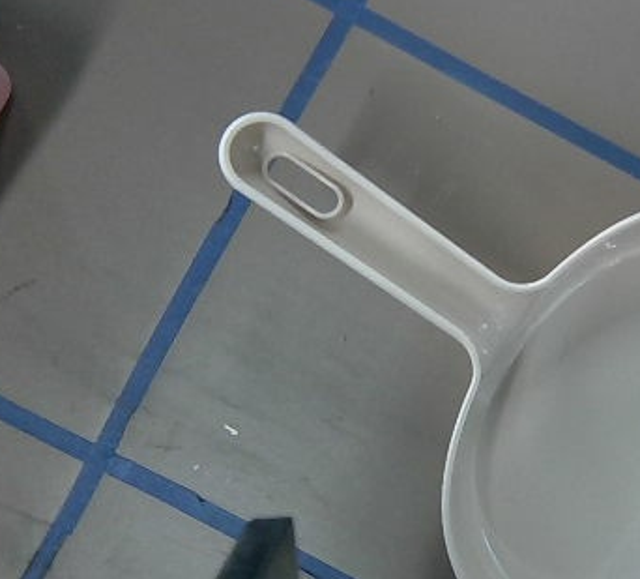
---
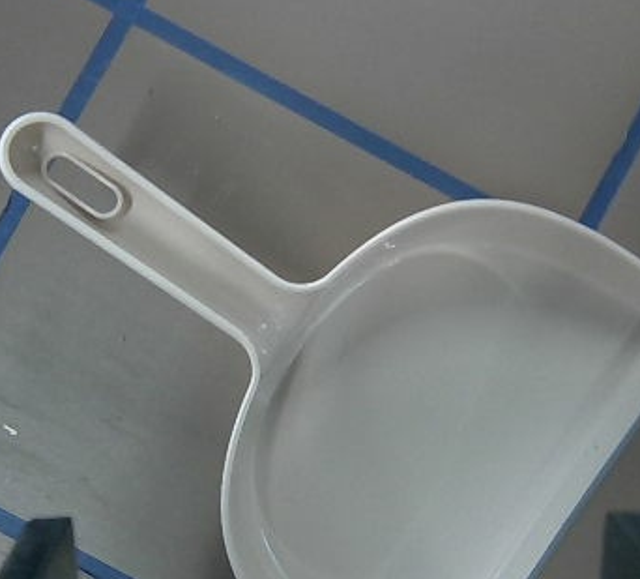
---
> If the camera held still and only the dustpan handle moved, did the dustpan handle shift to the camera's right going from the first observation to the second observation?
no
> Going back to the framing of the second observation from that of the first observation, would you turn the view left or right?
right
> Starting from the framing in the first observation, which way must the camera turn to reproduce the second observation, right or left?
right
